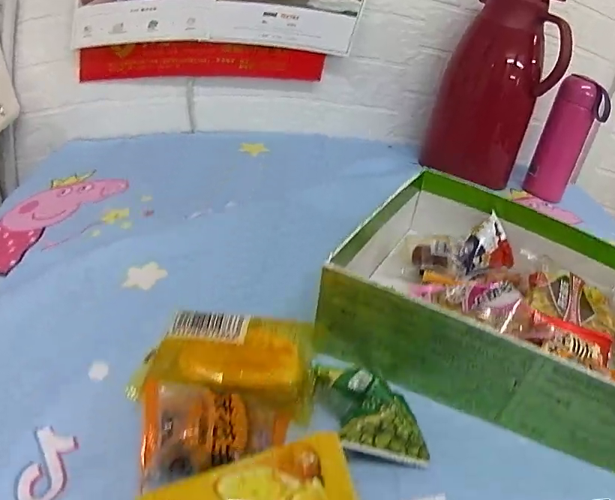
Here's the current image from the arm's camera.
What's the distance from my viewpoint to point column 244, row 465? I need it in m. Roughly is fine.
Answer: Approximately 0.18 m.
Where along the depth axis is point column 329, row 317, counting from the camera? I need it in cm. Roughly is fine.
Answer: Somewhere near 28 cm.
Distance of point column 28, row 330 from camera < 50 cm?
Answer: yes
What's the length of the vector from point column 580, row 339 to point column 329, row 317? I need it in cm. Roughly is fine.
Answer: Close to 18 cm.
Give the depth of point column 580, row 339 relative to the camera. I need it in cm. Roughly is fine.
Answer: 28 cm or so.
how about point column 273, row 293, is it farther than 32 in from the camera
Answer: no
